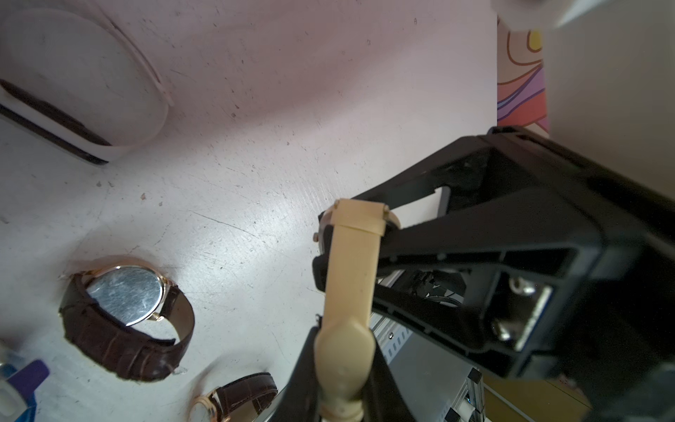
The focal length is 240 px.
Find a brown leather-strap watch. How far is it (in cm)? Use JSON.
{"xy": [116, 296], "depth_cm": 14.2}
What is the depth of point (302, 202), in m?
0.215
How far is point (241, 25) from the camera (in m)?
0.158
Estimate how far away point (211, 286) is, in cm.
18.0
